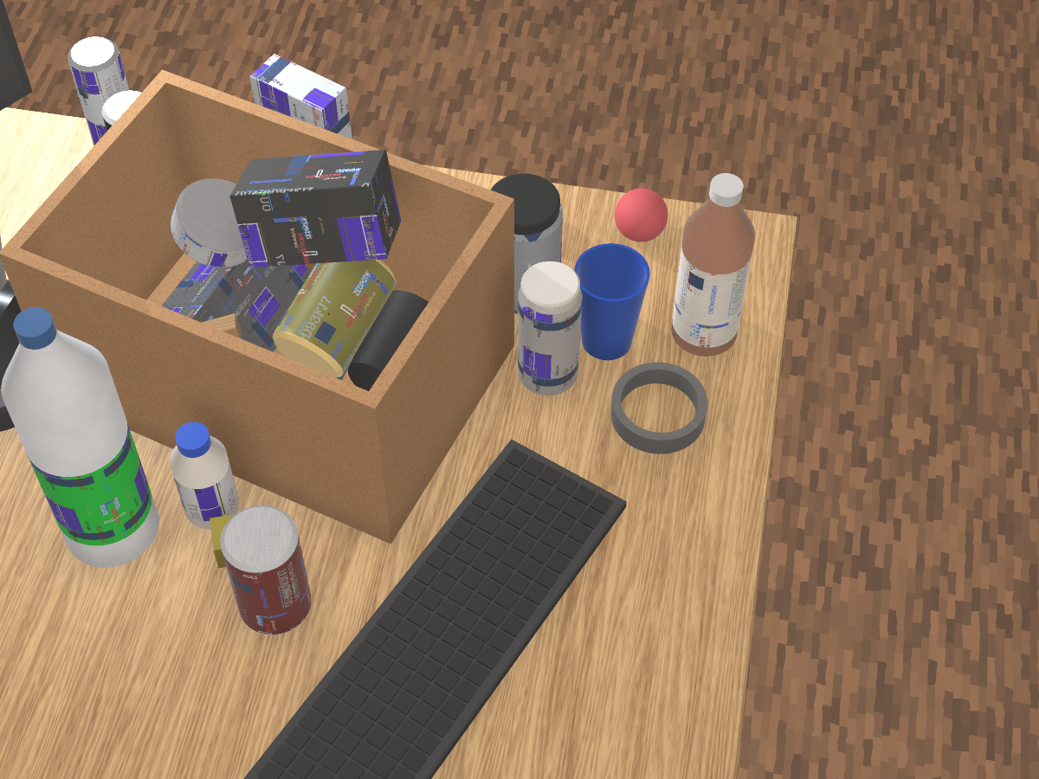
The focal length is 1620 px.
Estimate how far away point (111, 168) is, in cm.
152.5
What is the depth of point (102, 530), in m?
1.446
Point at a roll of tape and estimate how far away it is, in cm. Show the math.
Pixel: (664, 377)
Opposite edges: (611, 403), (706, 412)
Span in the image = √((706 - 611)² + (412 - 403)²) = 95 px
Real span ≈ 9.2 cm
Depth = focal length × real span / span in the image = 1620 × 9.2 / 95 = 156.9 cm
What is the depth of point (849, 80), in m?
3.223
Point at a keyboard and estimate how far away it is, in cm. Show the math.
Pixel: (448, 627)
Opposite edges: (385, 600), (495, 687)
Span in the image = √((495 - 385)² + (687 - 600)²) = 140 px
Real span ≈ 13.1 cm
Depth = focal length × real span / span in the image = 1620 × 13.1 / 140 = 151.6 cm
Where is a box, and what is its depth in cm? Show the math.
Pixel: (317, 209)
Opposite edges: (235, 215), (397, 203)
Span in the image = √((397 - 235)² + (215 - 203)²) = 162 px
Real span ≈ 14.6 cm
Depth = focal length × real span / span in the image = 1620 × 14.6 / 162 = 146.0 cm
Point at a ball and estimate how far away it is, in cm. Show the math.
Pixel: (641, 215)
Opposite edges: (617, 203), (664, 226)
Span in the image = √((664 - 617)² + (226 - 203)²) = 52 px
Real span ≈ 5.5 cm
Depth = focal length × real span / span in the image = 1620 × 5.5 / 52 = 171.3 cm
